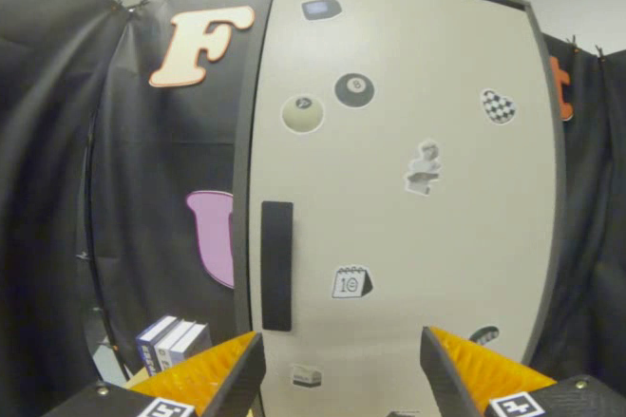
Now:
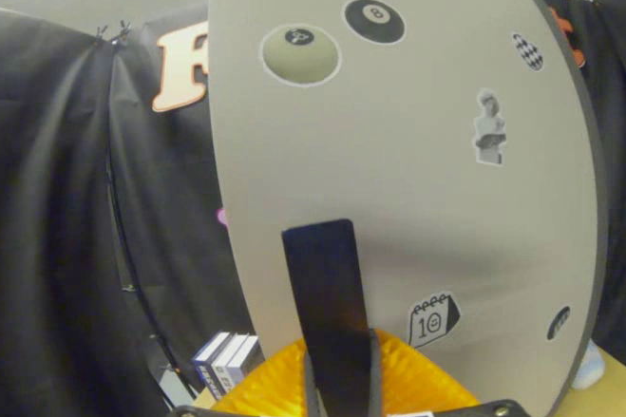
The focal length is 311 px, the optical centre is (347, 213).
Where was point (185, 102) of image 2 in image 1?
[182, 82]
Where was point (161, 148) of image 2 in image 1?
[147, 123]
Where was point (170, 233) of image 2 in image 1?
[135, 206]
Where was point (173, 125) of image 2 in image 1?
[164, 103]
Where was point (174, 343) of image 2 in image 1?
[116, 319]
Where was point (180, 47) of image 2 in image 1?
[192, 28]
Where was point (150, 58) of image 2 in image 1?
[160, 33]
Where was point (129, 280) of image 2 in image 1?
[85, 248]
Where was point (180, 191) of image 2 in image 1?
[153, 168]
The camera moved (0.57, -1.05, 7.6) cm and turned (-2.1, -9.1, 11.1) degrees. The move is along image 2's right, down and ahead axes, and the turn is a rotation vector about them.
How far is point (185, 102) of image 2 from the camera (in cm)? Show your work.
In image 1: (182, 82)
Lens distortion: too large to triangulate
Depth ≈ 74.1 cm
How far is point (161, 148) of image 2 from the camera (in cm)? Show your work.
In image 1: (147, 123)
Lens distortion: too large to triangulate
Depth ≈ 76.3 cm
